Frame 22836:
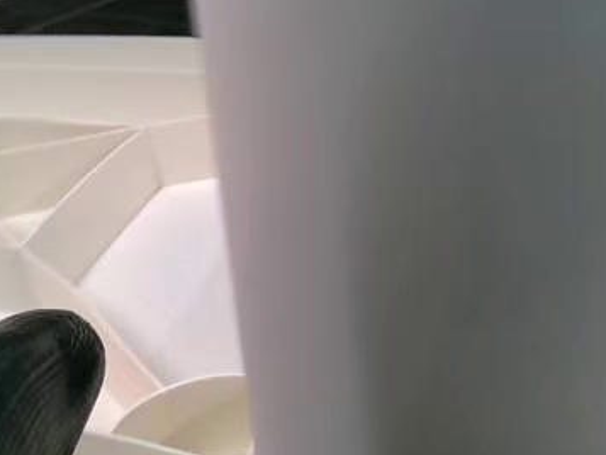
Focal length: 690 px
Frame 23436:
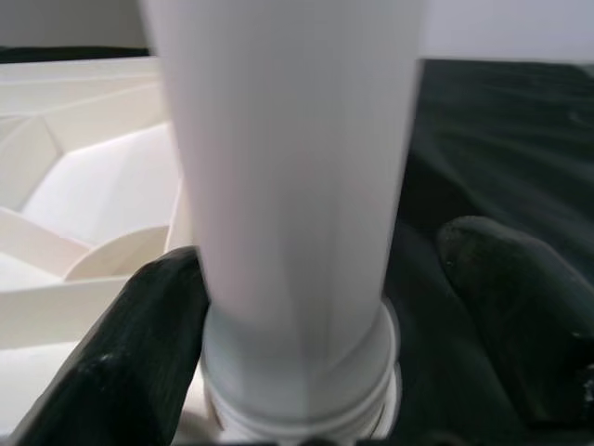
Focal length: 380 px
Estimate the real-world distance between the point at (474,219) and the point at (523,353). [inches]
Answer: 1.5 inches
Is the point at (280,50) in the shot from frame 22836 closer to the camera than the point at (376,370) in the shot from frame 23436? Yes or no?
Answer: yes
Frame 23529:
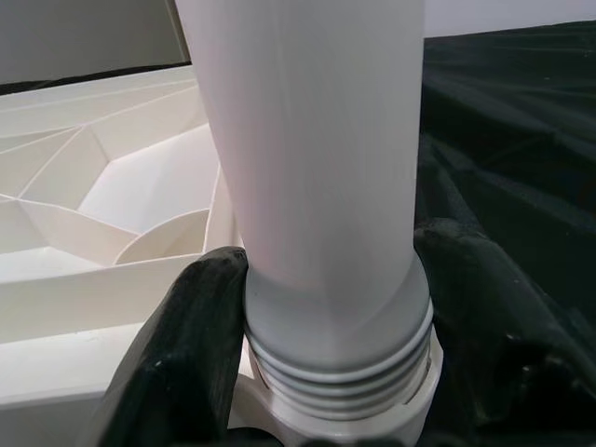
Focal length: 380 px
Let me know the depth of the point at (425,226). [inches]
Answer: 3.3 inches
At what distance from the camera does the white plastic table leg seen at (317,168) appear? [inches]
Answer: 2.3 inches
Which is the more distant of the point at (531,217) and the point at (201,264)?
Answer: the point at (531,217)
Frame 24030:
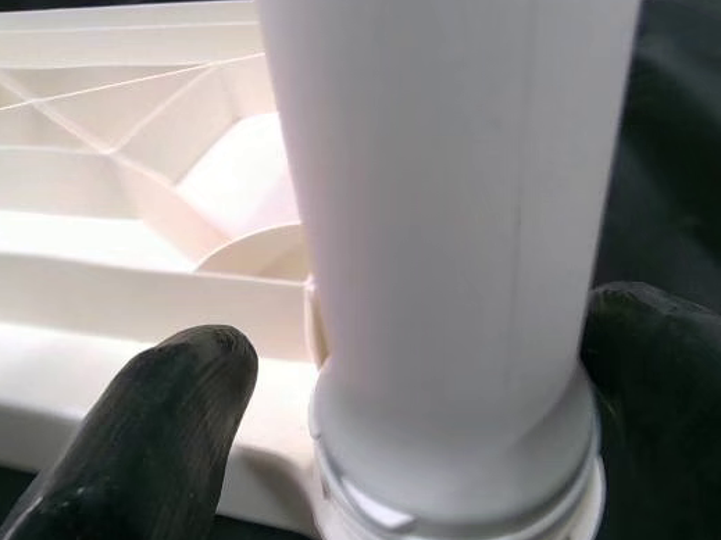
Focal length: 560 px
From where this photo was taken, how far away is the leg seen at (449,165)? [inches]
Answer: 2.0 inches
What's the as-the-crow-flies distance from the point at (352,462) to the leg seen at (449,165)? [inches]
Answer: 1.9 inches
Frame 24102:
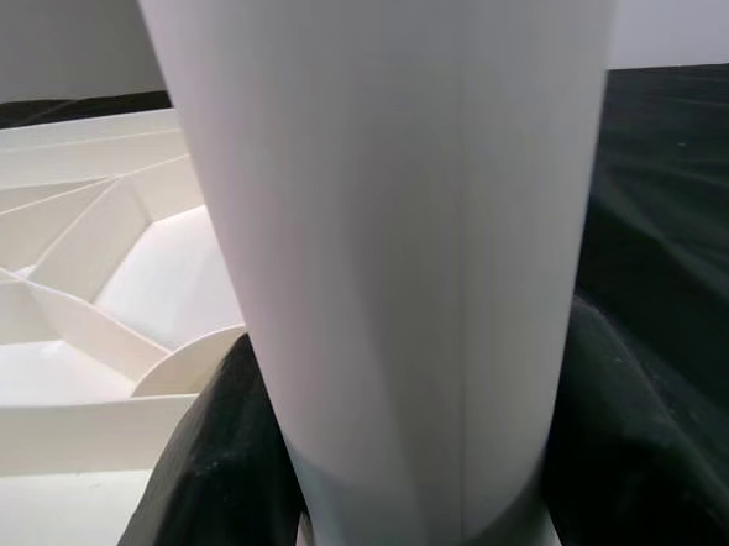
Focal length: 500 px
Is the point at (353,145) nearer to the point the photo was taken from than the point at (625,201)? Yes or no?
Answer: yes
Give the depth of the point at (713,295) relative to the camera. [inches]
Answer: 8.8 inches
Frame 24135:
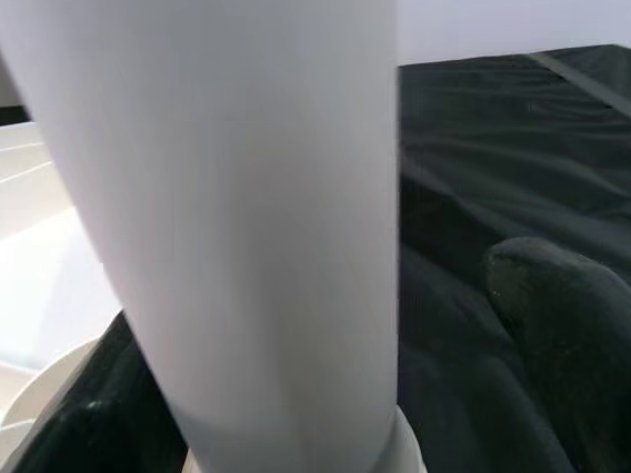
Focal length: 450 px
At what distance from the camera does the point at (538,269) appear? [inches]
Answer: 3.2 inches
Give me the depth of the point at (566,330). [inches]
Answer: 2.7 inches
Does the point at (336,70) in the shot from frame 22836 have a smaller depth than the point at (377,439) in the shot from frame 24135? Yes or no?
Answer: yes
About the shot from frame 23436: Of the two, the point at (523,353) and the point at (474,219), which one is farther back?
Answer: the point at (474,219)
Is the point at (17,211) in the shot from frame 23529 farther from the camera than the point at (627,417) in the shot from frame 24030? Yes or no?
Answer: yes
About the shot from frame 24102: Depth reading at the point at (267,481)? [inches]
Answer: 2.3 inches
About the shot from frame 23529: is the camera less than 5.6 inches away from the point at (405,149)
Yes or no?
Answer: yes
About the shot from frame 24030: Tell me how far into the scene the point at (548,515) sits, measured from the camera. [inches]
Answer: 3.0 inches
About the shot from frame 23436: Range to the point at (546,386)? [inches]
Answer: 2.4 inches
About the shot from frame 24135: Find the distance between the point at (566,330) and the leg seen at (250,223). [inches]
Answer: 2.1 inches
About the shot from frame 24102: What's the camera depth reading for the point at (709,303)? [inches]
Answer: 8.7 inches
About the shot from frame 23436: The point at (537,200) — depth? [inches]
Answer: 9.6 inches
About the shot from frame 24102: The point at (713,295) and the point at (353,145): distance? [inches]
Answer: 9.3 inches
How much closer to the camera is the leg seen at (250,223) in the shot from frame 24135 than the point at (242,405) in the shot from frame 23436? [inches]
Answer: 1.0 inches
